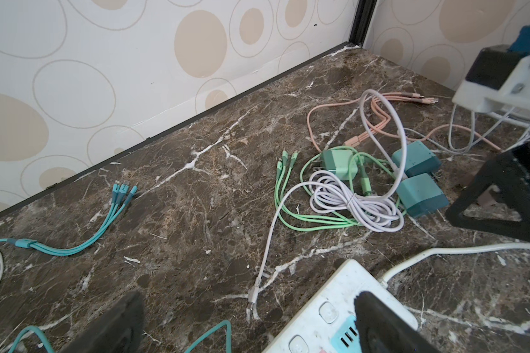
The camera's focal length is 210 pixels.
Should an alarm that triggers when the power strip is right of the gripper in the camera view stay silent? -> no
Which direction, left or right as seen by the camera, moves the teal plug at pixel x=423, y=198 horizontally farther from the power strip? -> right
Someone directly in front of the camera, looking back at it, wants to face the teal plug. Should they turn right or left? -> left
